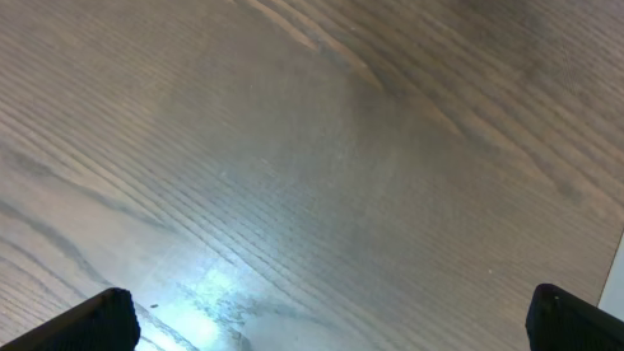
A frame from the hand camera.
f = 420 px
Calculate the distance from pixel [97, 249] to pixel [228, 70]. Give it in mm.
175 mm
What's the length of the vector from pixel [429, 284] to pixel [499, 26]? Give it in mm.
215 mm
i need the depth for pixel [499, 26]
Give it in mm.
325 mm
Along the viewing direction, how far away is pixel [97, 249]? Give it in mm.
328 mm
Is the gap between the camera and pixel [150, 47] smaller than 200 mm? (Y/N)
N
What distance is pixel [287, 48] from the camera at? Give it in mm.
327 mm
From where this photo was taken, how far away is pixel [380, 341]? Give it in mm.
329 mm
